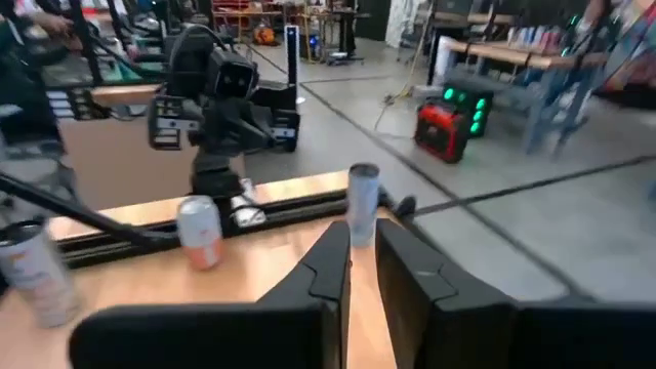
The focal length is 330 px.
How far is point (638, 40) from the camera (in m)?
3.53
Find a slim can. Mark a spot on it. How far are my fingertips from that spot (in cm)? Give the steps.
Where the fingertips would meet: at (360, 242), depth ~ 10.9 cm
Slim can: at (363, 172), depth ~ 59.8 cm
Forward = object depth - fingertip depth = 59.8 - 10.9 = 48.9 cm
Right of the fingertips ~ 5.3 cm
Down from the fingertips ~ -4.1 cm
Distance = sqrt(forward**2 + right**2 + down**2) = sqrt(48.9**2 + 5.3**2 + (-4.1)**2) = 49.4 cm
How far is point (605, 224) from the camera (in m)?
2.13
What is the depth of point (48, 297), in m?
0.47
